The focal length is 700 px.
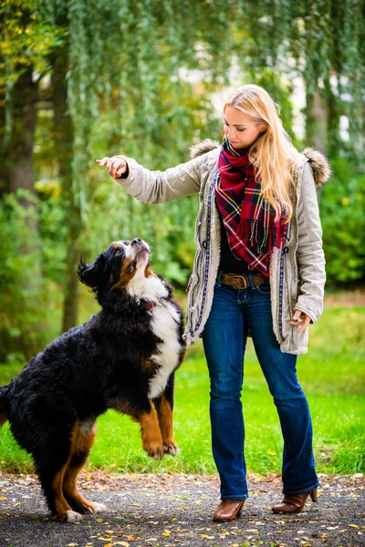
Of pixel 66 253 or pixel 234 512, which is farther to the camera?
pixel 66 253

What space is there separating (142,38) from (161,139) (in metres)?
1.30

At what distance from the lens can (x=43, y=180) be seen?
52.7ft

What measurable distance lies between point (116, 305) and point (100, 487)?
1.53 m

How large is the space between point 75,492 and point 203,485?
107 centimetres

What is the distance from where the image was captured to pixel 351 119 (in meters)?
7.44

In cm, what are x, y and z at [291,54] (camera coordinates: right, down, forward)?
(113, -228, 730)

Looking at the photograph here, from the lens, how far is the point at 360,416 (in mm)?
6070

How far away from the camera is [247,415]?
6336 millimetres

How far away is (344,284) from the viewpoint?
46.4 feet

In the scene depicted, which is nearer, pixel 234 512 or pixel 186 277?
pixel 234 512

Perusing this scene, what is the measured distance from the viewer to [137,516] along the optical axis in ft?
12.5

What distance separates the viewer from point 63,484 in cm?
392

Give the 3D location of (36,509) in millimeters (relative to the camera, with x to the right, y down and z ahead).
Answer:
(-838, 1349, 4023)

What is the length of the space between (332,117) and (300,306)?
9.30 m

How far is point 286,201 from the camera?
3.37 metres

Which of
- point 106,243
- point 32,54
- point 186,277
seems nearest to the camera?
point 32,54

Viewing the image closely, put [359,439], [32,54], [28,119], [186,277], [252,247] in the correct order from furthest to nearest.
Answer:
[186,277] → [28,119] → [32,54] → [359,439] → [252,247]

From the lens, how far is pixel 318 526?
338 cm

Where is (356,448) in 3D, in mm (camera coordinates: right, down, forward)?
(1233, 1239, 4988)

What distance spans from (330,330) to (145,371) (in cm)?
870

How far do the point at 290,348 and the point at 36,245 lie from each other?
8099mm

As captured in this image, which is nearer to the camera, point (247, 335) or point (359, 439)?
point (247, 335)
